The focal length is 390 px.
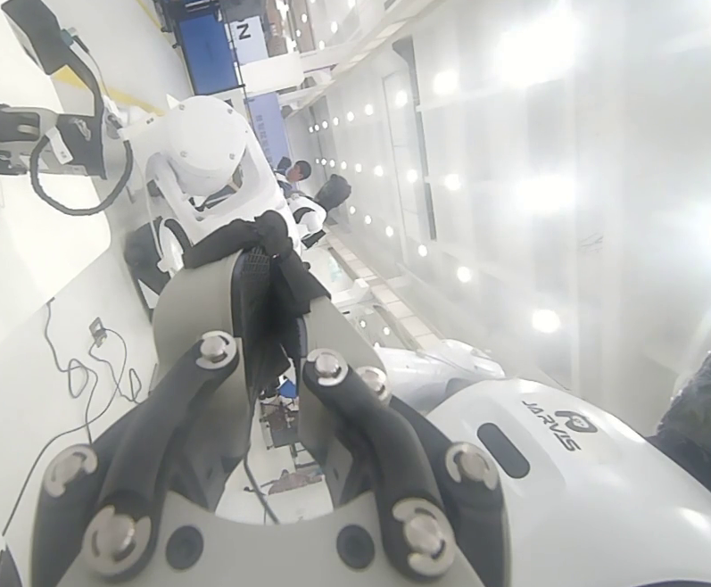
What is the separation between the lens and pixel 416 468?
7.6cm

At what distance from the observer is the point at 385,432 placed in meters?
0.08

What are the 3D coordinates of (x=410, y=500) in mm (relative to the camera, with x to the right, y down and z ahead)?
(8, 33, 70)

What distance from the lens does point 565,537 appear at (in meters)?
0.39

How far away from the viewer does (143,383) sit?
6.990 ft

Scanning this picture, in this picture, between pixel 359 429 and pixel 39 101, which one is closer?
pixel 359 429

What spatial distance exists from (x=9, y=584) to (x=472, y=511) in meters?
0.98

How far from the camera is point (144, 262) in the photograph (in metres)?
2.30

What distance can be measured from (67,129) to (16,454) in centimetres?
134.2

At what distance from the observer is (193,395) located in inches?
3.29

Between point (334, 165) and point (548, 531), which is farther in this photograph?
point (334, 165)

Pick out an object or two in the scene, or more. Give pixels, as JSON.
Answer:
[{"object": "black zip tie", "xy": [268, 237]}]

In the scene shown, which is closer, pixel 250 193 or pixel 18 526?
pixel 250 193

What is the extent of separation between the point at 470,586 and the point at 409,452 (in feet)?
0.07

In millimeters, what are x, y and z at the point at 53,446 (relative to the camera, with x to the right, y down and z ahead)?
(-1099, 556, 1305)

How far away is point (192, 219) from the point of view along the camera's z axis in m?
0.39

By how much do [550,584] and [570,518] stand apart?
0.175 feet

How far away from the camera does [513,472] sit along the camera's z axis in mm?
438
